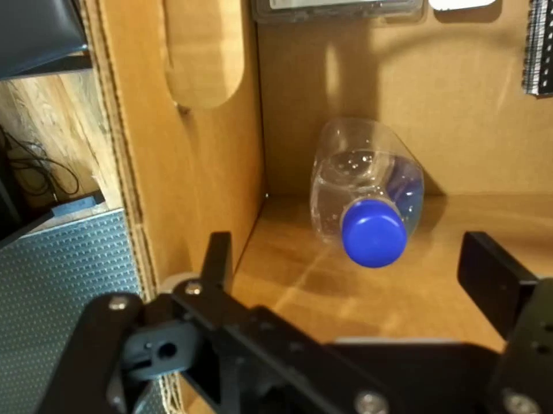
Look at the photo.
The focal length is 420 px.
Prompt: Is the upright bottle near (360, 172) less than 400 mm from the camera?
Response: Yes.

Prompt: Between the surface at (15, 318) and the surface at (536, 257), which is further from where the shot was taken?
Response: The surface at (15, 318) sits farther back.

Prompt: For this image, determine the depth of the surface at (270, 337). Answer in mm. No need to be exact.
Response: About 89 mm from the camera.

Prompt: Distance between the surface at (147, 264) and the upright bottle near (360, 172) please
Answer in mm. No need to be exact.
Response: Roughly 159 mm in a straight line.

